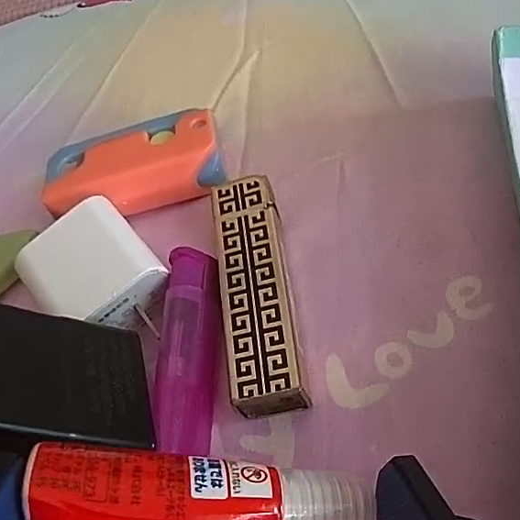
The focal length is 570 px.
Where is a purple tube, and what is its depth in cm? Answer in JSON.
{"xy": [191, 302], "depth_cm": 17.2}
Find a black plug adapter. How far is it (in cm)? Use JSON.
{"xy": [28, 376], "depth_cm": 13.5}
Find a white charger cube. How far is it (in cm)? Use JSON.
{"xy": [89, 269], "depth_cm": 17.9}
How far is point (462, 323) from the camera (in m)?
0.151
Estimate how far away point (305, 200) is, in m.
0.192
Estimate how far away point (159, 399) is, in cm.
15.7
